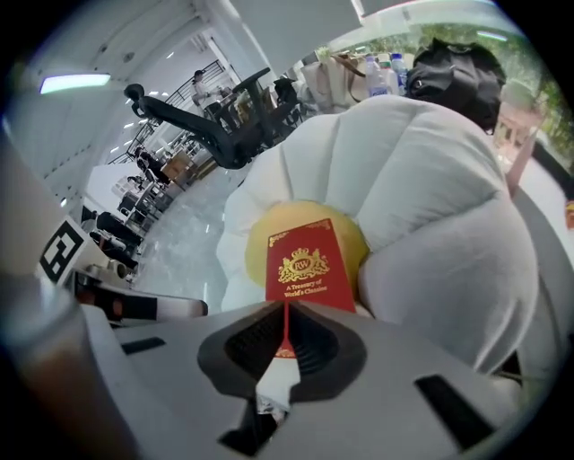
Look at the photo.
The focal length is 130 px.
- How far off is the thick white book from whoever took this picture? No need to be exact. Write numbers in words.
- Not in this picture
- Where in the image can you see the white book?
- White book not visible
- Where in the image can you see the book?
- [309, 266]
